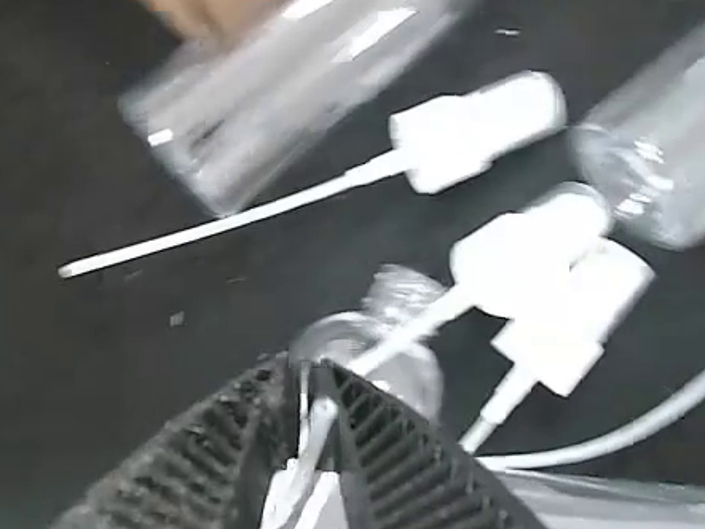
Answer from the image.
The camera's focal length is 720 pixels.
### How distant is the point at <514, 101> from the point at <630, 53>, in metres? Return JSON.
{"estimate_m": 0.039}

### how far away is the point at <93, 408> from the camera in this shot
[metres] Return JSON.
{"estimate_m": 0.209}

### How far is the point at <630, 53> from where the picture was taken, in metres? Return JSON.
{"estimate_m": 0.213}

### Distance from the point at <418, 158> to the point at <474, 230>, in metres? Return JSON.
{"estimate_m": 0.027}

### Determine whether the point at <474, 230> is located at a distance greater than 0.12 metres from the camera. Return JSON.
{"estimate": true}

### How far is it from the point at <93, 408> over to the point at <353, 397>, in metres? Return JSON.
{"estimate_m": 0.114}

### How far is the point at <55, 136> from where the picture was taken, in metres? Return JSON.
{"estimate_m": 0.212}

